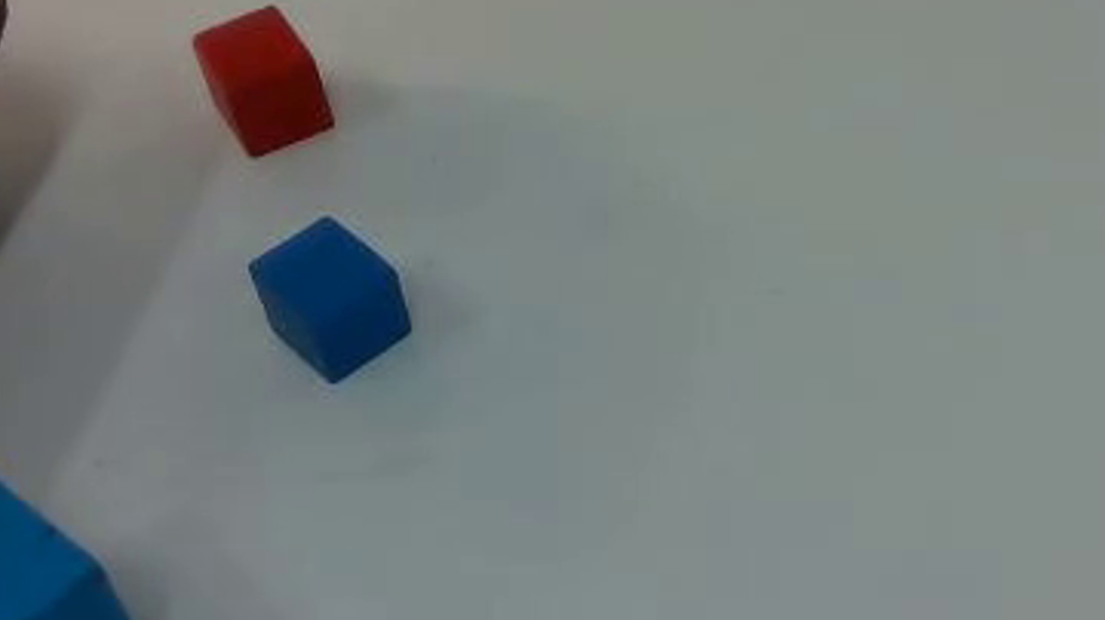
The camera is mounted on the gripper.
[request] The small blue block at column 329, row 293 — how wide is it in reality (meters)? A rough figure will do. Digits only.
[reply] 0.04
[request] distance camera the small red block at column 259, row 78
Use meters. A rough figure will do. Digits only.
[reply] 0.56
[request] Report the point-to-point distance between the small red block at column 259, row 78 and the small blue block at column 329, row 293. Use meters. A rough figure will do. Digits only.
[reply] 0.09
